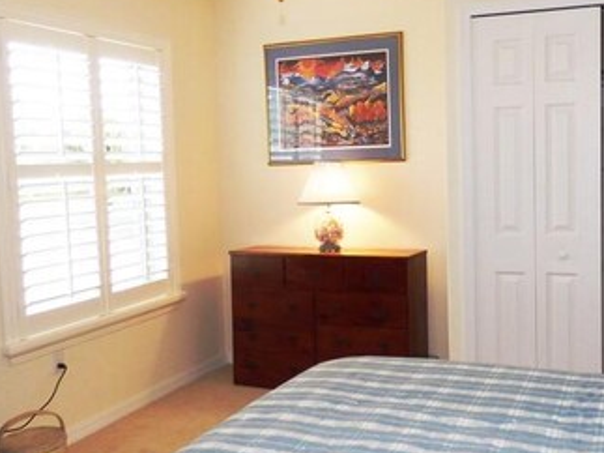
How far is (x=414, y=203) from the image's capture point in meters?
4.15

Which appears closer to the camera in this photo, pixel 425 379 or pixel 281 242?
pixel 425 379

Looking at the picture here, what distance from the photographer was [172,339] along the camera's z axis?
4.36m

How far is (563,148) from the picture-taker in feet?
10.3

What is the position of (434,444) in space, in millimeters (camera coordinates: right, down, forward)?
(336, 546, 1692)

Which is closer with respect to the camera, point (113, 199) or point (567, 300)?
point (567, 300)

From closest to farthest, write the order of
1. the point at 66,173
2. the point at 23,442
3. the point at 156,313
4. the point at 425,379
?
the point at 425,379 < the point at 23,442 < the point at 66,173 < the point at 156,313

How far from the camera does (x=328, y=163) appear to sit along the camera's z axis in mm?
4274

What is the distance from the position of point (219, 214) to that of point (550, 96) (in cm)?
247

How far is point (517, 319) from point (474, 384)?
4.34ft

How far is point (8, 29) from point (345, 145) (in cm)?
196

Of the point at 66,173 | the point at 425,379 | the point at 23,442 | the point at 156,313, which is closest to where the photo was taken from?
the point at 425,379

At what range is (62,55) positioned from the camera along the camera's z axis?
351cm

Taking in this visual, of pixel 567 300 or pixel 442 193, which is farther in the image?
pixel 442 193

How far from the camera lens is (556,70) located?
312 centimetres

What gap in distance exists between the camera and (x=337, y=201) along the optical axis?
4.08 m

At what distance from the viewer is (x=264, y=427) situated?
1854mm

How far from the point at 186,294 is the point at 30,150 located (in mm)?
1445

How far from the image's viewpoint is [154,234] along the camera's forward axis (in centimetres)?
416

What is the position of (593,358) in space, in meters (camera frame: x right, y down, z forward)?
(1.41, 0.64, 3.17)

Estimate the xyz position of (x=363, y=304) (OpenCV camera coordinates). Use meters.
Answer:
(0.36, 0.44, 3.91)

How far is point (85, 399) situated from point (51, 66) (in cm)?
170

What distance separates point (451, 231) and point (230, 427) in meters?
1.88
